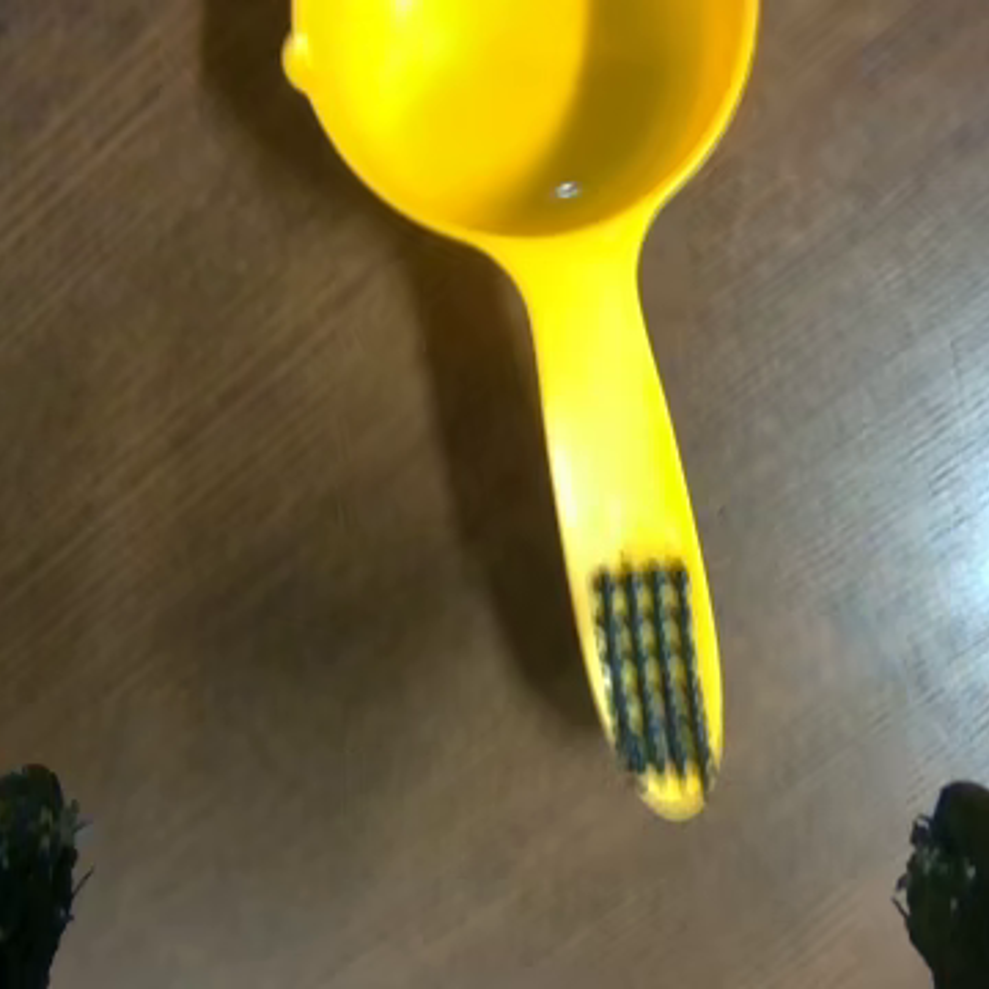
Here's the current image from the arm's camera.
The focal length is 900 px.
Tell me how far the end effector's fingertips are from the yellow scoop.
[A] 0.068 m
[B] 0.118 m
[C] 0.204 m
Answer: B
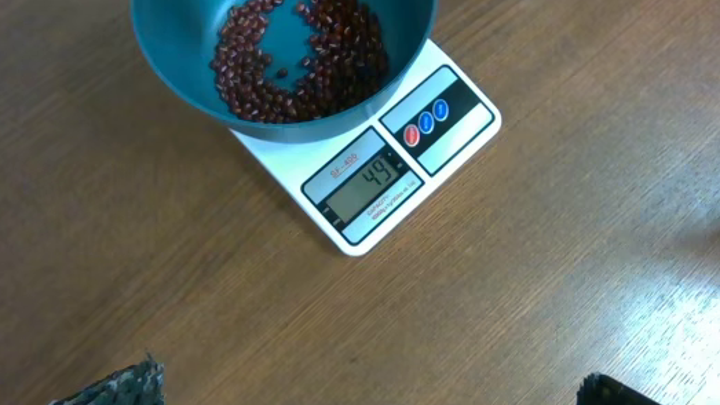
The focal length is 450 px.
Tell me how far the end effector's fingertips are from the white scale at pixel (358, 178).
[A] 0.369 m
[B] 0.228 m
Answer: B
